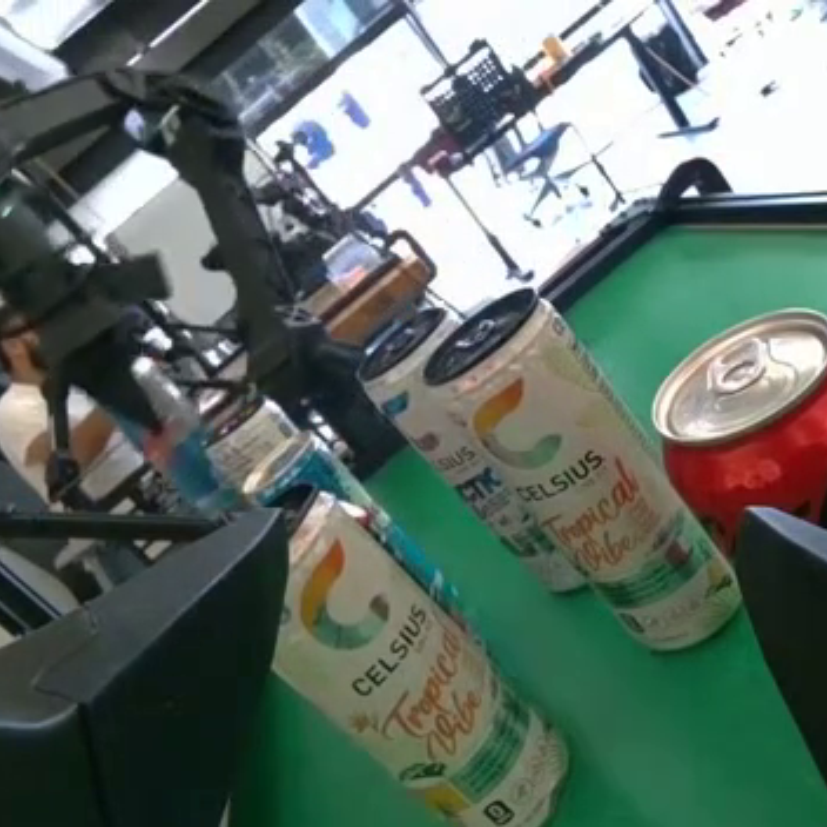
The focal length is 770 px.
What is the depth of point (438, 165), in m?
3.470
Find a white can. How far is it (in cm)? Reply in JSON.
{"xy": [513, 372], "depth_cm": 27.9}
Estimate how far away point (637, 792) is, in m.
0.288
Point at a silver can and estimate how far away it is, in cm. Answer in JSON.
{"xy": [381, 661], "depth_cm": 26.6}
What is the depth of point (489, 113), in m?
3.475
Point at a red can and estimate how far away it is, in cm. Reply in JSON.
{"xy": [783, 419], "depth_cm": 19.7}
